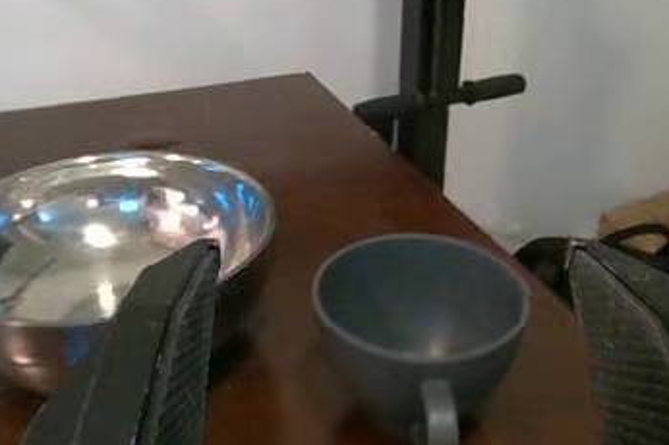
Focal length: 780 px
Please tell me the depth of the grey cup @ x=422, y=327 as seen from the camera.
367 millimeters
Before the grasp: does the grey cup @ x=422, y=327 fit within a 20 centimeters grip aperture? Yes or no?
Yes
